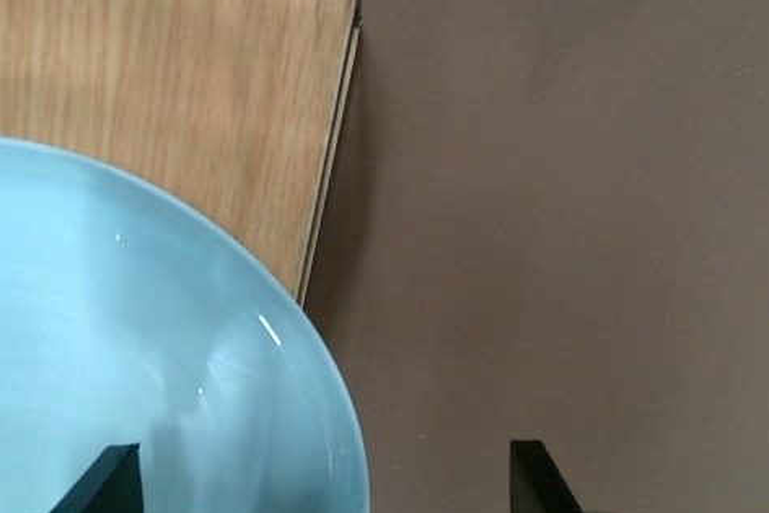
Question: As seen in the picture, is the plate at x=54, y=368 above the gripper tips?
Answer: yes

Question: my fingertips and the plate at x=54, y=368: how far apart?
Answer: 0.076m

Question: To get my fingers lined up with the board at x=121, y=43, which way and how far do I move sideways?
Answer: left: 0.049m

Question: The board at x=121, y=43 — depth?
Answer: 0.151m

